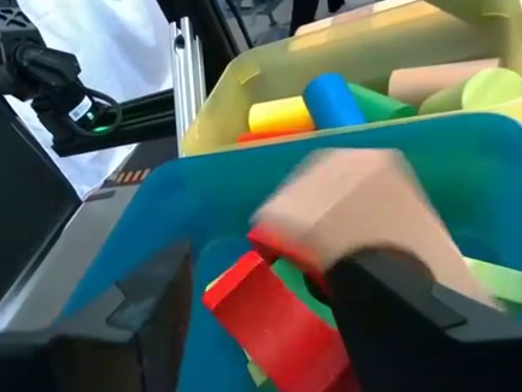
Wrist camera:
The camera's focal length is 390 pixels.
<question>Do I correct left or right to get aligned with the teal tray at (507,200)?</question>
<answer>Right.</answer>
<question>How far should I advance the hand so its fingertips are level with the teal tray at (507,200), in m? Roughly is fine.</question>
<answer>About 0.05 metres, forward only.</answer>
